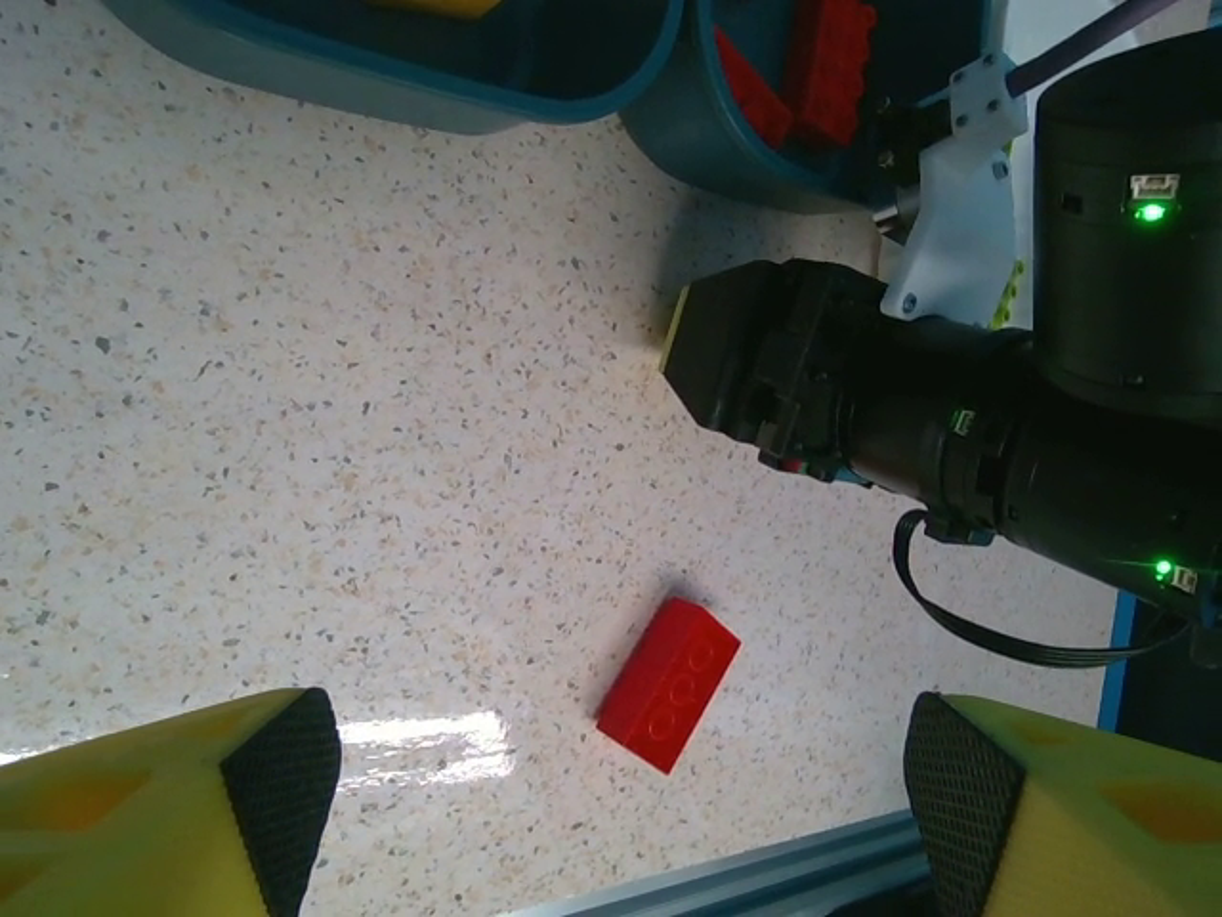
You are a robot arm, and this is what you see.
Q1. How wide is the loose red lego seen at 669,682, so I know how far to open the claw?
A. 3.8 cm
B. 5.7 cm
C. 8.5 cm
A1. A. 3.8 cm

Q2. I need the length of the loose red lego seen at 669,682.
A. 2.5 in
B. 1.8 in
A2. A. 2.5 in

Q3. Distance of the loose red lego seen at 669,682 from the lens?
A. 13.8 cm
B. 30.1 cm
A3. B. 30.1 cm

